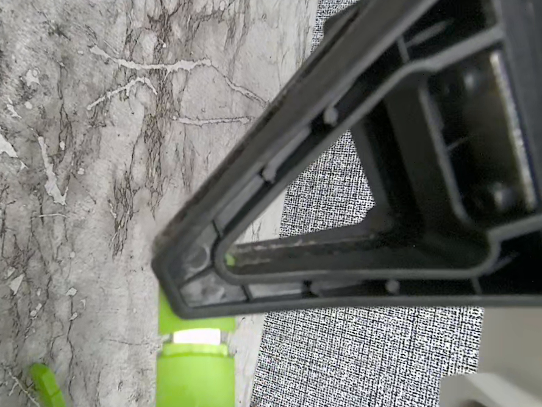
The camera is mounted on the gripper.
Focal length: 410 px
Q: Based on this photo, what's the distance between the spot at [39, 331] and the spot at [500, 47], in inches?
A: 12 in.
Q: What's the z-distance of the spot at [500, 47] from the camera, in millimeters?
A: 81 mm.
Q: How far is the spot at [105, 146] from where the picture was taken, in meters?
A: 0.32 m.
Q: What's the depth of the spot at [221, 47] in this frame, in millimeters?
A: 458 mm.
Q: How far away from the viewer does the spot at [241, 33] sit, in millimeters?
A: 496 mm.
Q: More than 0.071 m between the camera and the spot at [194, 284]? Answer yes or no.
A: Yes.
